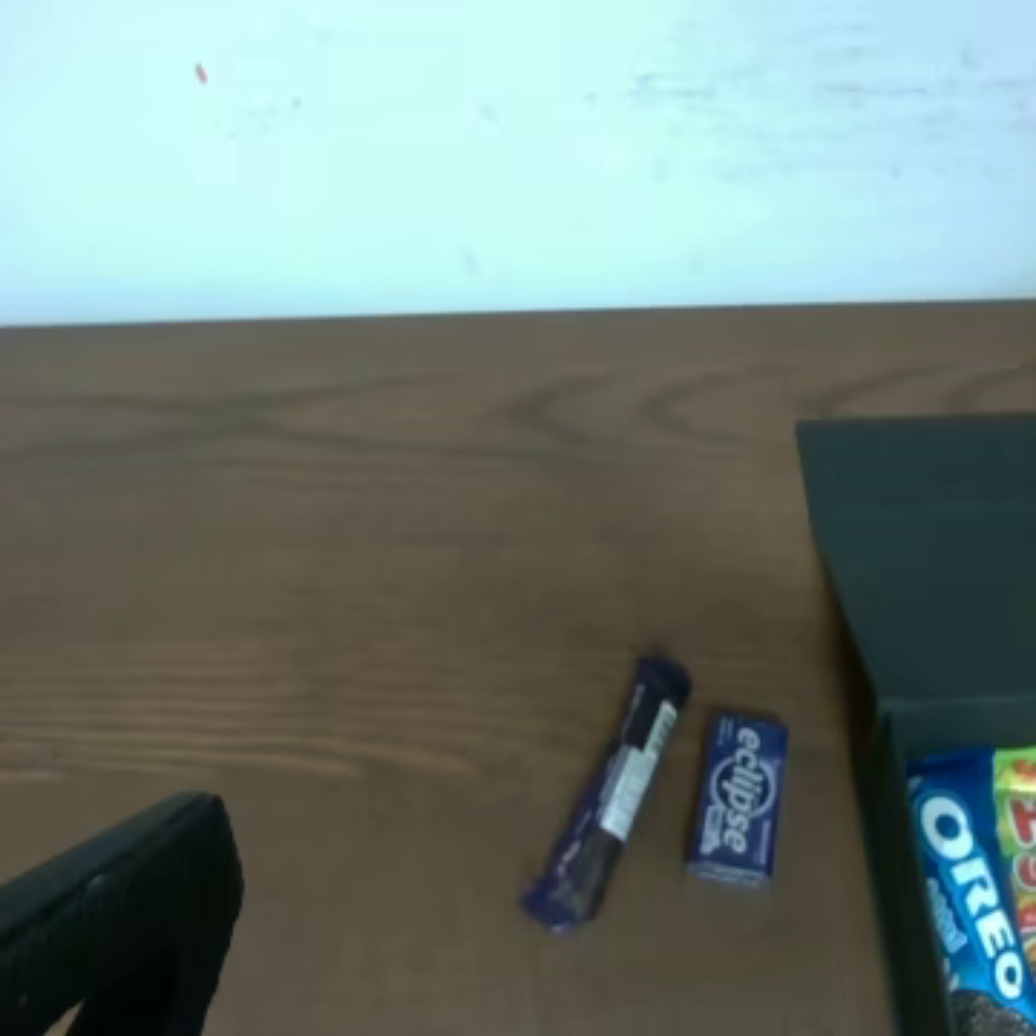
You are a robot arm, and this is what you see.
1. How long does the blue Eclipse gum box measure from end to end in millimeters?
80 mm
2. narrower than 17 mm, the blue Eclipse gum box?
No
